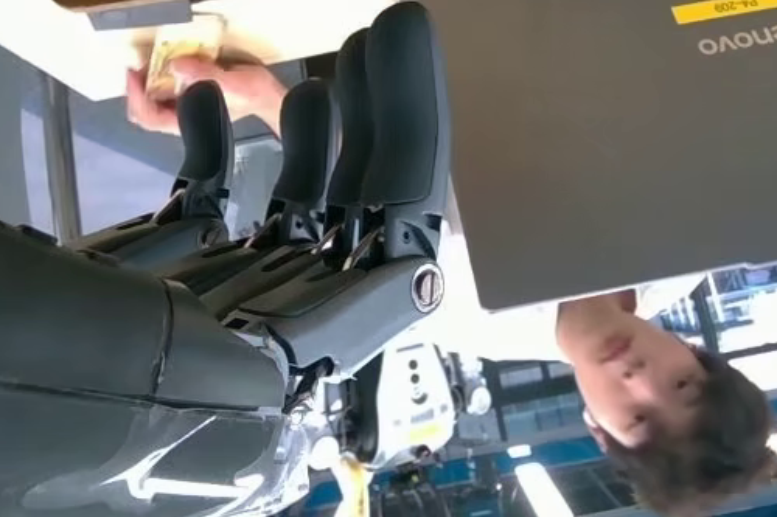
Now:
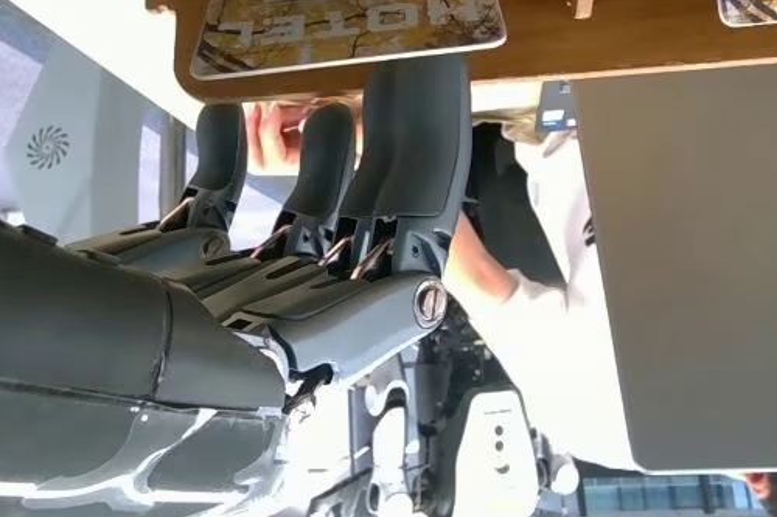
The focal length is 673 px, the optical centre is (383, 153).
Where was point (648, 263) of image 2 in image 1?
[485, 148]
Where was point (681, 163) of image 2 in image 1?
[508, 64]
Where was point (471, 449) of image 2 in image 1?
[389, 385]
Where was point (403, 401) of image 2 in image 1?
hidden
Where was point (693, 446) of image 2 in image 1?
[526, 286]
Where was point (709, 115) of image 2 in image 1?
[529, 22]
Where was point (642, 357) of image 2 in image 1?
[484, 224]
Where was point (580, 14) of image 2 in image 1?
out of view
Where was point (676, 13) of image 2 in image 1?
out of view
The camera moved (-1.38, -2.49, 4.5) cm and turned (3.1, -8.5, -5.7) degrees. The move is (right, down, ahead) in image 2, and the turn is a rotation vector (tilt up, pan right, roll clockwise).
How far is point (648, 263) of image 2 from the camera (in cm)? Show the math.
In image 1: (485, 148)
Lens distortion: small
Without the rotation = (485, 148) rotated by (-3.1, 8.5, 5.7) degrees = (589, 201)
Disparity in y = 201 - 263 = -62 px
Pixels from centre = 201 - 153 = 48 px
Depth = (focal length · move down - pixels from centre · move ahead) / disparity = (673 · (-2.49) - 48 · 4.5) / (-62) = (-1675.77 - 216) / (-62) = -1891.77 / (-62) = 30.5 cm
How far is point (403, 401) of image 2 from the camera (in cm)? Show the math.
In image 1: hidden, so can't triangulate
Estimated depth ≈ 193.3 cm
